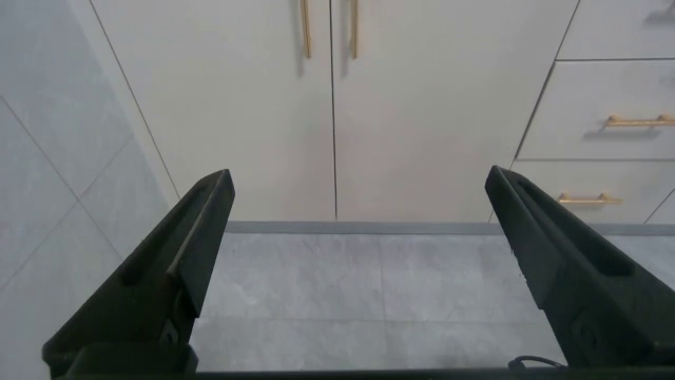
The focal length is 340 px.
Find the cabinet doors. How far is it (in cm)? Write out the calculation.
Pixel: (423, 95)
Edge pixels: (334, 110), (532, 110)
Size in pixels = 532 - 334 = 198 px
Physical size ≈ 38.8 cm
Depth = focal length * physical size / size in pixels = 340 * 38.8 / 198 = 66.6 cm
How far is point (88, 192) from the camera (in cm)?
58.1
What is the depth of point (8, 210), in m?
0.443
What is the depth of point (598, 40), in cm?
56.5
